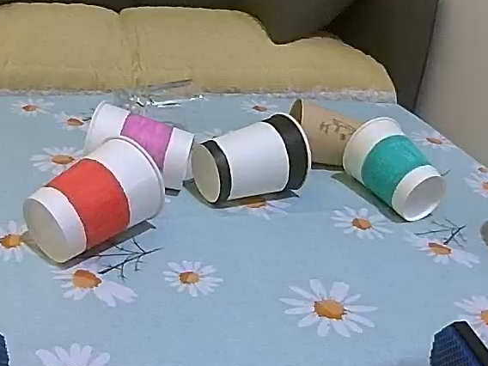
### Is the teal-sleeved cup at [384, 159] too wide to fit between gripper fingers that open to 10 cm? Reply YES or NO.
NO

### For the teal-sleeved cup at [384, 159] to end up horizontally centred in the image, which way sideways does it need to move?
Left

